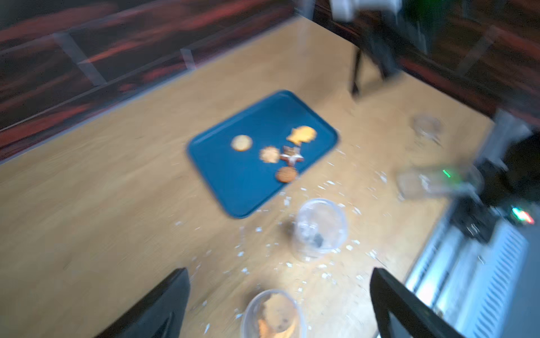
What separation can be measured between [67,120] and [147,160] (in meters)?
0.224

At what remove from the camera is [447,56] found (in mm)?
544

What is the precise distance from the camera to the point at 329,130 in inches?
18.15

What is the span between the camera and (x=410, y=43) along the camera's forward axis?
0.647 feet

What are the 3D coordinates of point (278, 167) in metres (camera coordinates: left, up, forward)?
(-0.004, 0.007, 0.407)

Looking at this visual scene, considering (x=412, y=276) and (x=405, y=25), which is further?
(x=412, y=276)

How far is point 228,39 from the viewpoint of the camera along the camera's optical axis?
61.6 cm

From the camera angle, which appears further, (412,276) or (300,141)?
(300,141)

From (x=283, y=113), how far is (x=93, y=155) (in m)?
0.435

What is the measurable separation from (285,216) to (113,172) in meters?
0.365

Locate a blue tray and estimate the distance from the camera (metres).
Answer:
(228, 169), 0.399 metres

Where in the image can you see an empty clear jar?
[320, 228]

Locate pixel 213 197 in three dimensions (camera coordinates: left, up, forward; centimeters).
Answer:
(12.5, -4.9, 37.3)

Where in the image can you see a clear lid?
[428, 127]

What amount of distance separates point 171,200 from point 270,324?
279mm

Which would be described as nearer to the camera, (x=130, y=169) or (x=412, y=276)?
(x=412, y=276)

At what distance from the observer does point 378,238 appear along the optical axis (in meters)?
0.349

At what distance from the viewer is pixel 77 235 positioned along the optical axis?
331 mm

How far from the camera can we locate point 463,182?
1.345 ft

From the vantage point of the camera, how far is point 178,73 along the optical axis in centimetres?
56.0
